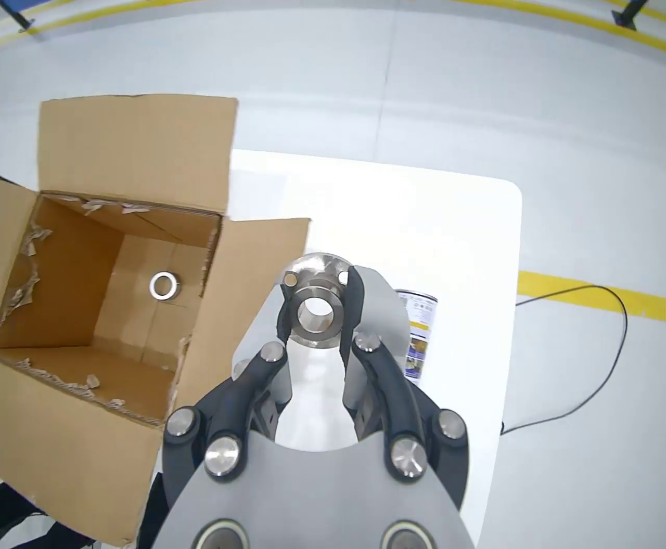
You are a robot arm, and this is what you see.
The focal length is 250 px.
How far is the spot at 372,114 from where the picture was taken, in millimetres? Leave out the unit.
1170
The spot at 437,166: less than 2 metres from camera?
Yep
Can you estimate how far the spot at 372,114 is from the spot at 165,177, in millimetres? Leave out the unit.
1166
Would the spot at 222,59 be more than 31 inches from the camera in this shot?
Yep
